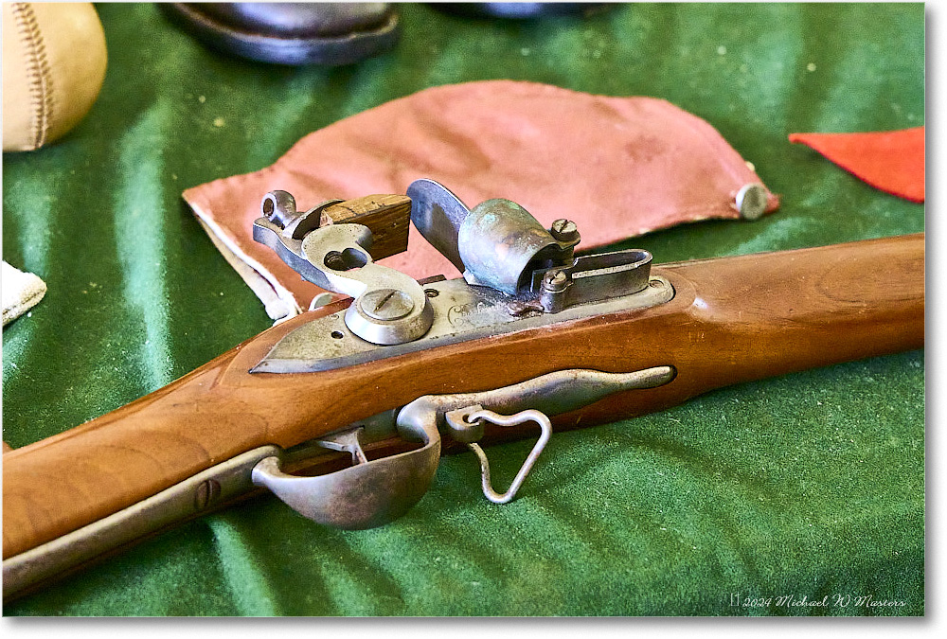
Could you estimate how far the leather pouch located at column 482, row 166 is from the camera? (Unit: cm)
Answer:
Roughly 72.7cm
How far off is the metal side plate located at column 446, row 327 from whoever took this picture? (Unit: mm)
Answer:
Roughly 516mm
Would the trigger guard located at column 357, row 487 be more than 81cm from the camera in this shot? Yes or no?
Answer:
No
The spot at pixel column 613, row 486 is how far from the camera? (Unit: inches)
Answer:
Roughly 21.8in
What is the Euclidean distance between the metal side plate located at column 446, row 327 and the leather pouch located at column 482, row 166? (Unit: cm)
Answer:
Roughly 22.6cm
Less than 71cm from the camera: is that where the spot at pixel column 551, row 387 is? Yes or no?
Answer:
Yes
